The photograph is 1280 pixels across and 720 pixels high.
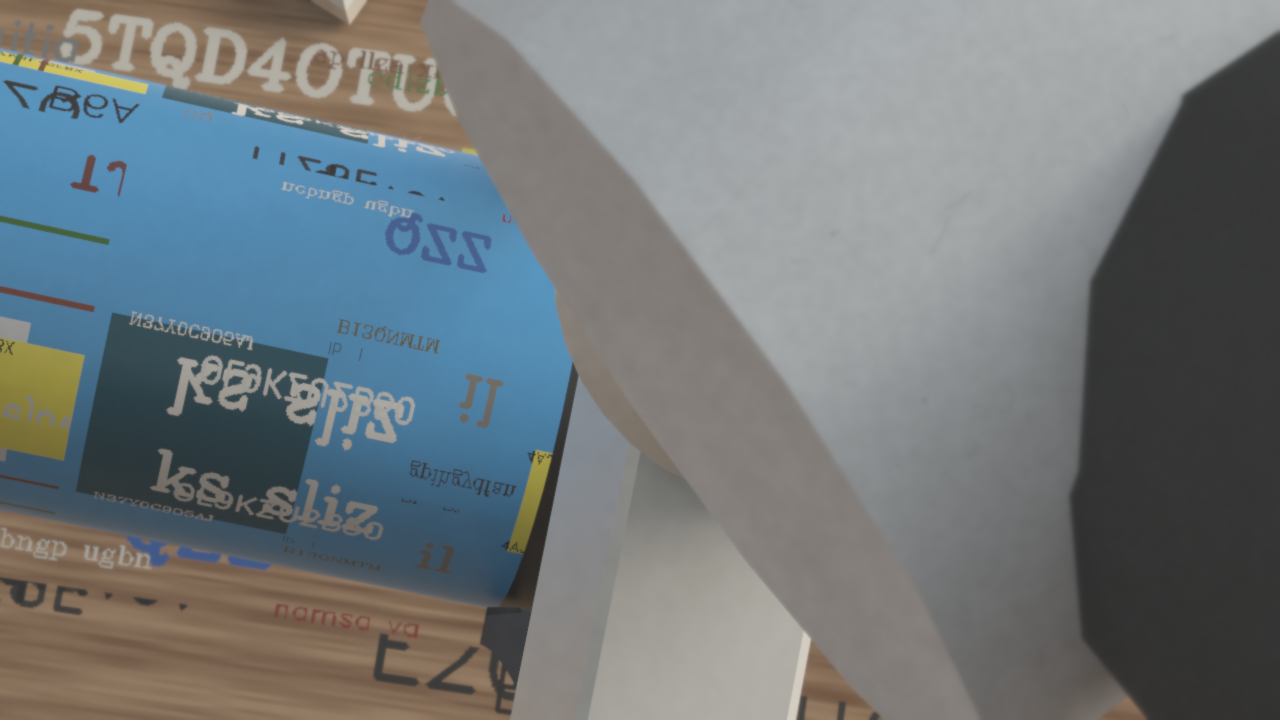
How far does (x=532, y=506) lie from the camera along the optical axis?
0.478 m

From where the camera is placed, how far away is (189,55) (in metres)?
0.752

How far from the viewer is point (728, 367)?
191 millimetres

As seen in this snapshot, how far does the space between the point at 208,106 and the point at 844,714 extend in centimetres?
28.6

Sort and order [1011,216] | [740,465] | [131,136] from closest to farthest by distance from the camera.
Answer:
[1011,216], [740,465], [131,136]

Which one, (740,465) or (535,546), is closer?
(740,465)

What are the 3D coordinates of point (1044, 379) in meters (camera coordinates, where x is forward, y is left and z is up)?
(0.180, -0.025, -0.001)

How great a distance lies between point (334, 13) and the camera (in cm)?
75.1

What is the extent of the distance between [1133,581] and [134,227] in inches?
12.16

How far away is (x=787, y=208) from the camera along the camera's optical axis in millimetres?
178

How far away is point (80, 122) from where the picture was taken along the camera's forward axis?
0.473m

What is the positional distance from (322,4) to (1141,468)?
1.940ft

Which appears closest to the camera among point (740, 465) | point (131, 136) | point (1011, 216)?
point (1011, 216)

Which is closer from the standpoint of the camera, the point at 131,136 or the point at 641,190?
the point at 641,190

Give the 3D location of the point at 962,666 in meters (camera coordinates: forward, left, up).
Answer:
(0.186, -0.020, -0.019)

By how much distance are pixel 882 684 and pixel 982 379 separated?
0.045m

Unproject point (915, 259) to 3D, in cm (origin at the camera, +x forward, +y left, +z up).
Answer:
(17.8, -1.7, 0.6)

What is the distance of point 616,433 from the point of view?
0.335 m

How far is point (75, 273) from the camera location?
0.462m

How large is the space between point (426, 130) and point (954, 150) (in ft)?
1.885

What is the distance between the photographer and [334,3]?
2.435 ft

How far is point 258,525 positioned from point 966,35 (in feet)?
1.036
